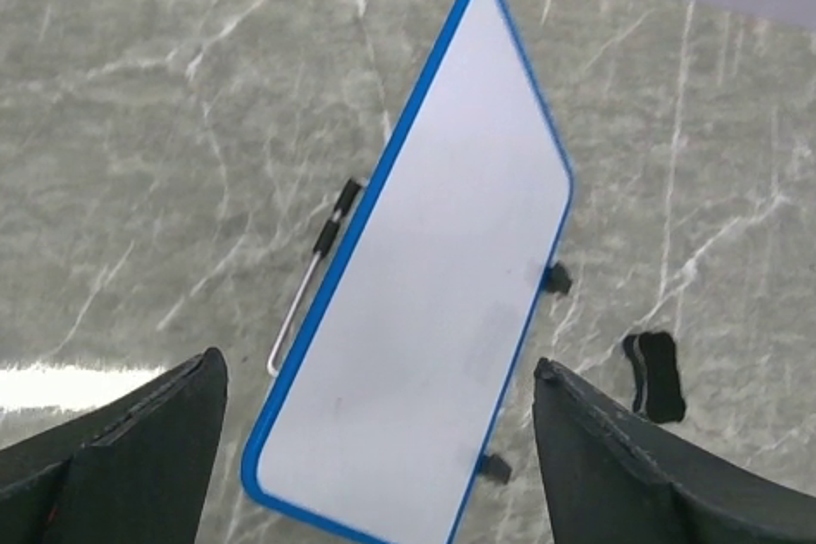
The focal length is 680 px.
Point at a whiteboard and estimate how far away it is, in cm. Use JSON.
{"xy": [374, 426], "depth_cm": 34.4}
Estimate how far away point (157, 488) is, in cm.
10.9
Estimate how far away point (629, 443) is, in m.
0.098
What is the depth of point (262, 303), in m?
0.447
